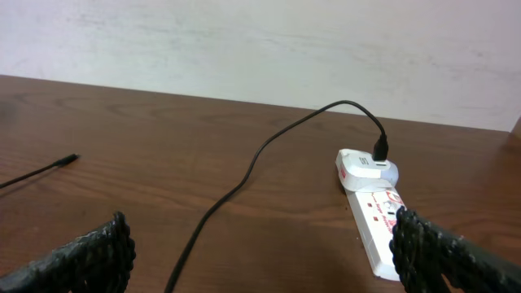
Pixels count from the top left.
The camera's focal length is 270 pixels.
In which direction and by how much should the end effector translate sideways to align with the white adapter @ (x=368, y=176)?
Right 13.4 cm
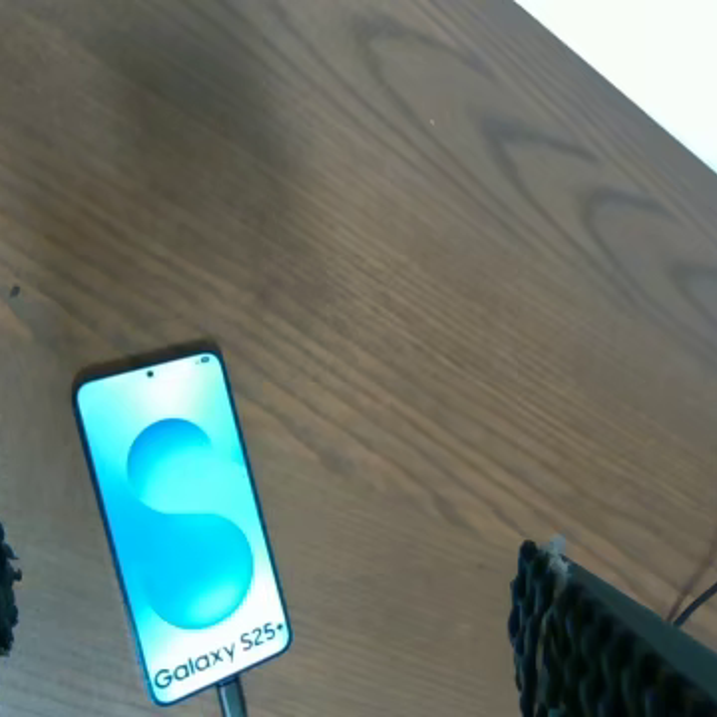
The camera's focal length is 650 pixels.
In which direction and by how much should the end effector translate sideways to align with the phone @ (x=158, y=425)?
Left 5.1 cm
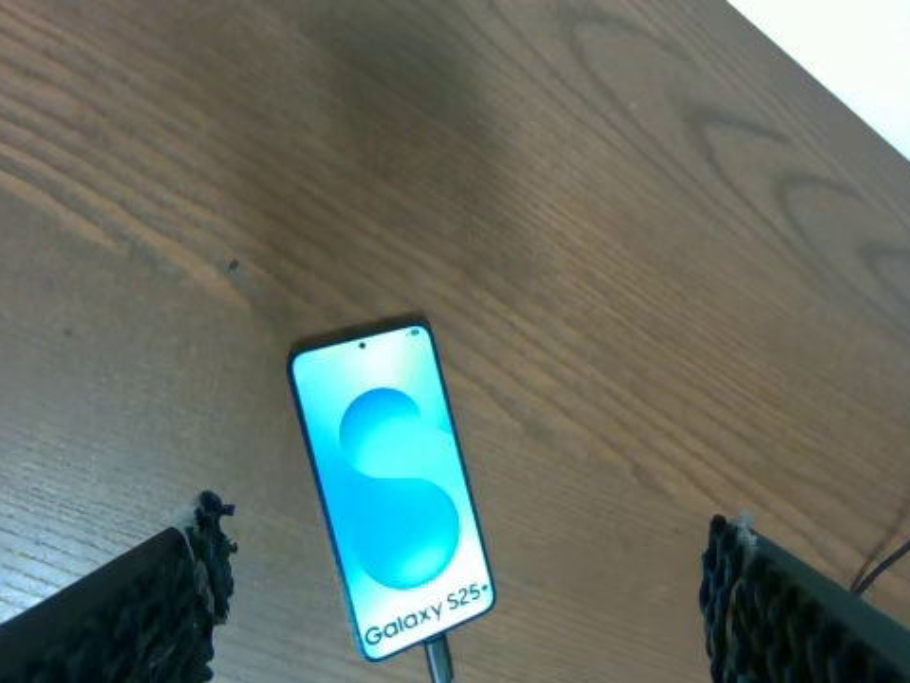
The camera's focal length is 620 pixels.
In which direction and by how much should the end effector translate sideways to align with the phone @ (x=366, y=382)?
Left 5.1 cm
